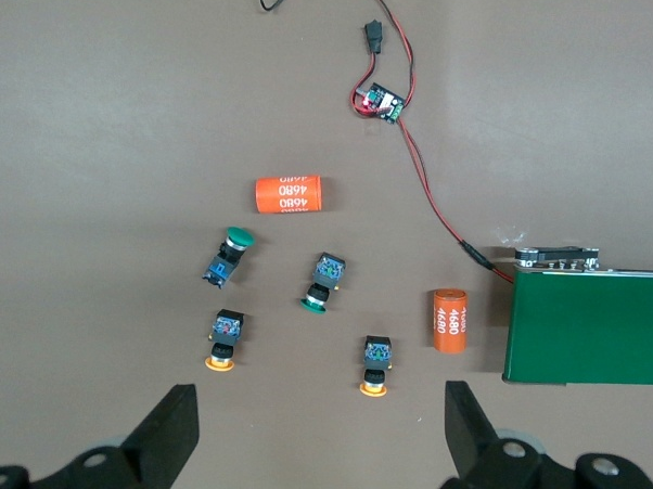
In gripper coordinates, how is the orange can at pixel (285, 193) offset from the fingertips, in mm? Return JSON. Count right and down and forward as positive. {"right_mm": -72, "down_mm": -80, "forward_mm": 376}
